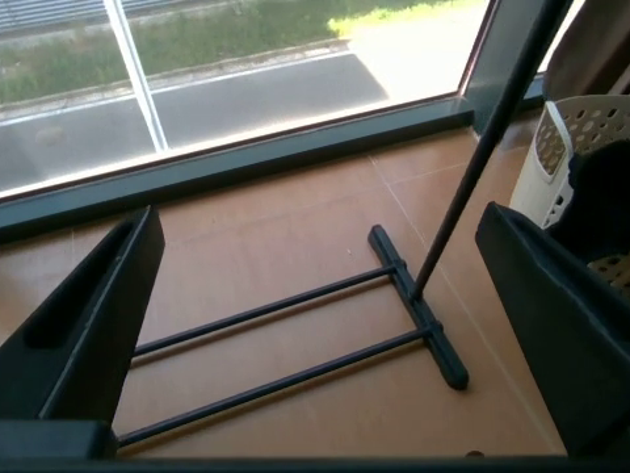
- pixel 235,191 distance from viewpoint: 74 cm
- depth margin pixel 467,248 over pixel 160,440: 17 cm
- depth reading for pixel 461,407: 54 cm
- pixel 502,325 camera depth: 61 cm
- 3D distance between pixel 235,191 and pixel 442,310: 39 cm
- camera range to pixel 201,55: 69 cm
